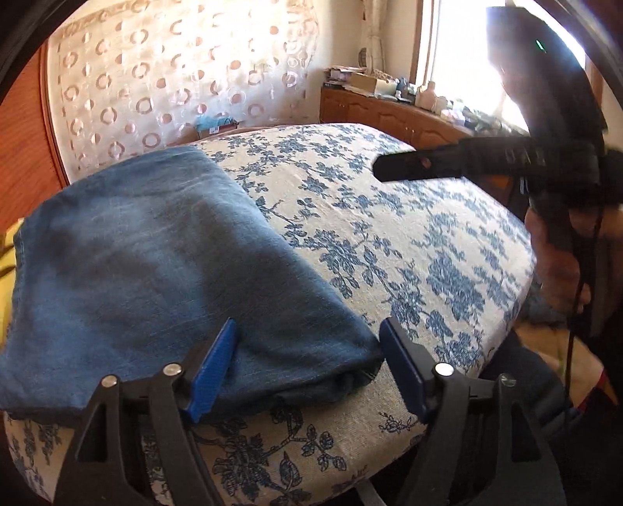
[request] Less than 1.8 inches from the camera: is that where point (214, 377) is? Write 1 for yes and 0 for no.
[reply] 0
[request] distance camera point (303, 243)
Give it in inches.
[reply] about 7.9 inches
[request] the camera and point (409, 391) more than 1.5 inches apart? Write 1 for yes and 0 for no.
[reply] 1
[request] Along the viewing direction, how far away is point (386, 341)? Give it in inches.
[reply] about 4.0 inches
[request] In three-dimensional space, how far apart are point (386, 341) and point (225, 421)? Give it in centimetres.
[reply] about 9.4 centimetres
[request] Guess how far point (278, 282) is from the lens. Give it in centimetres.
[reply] about 12.5 centimetres
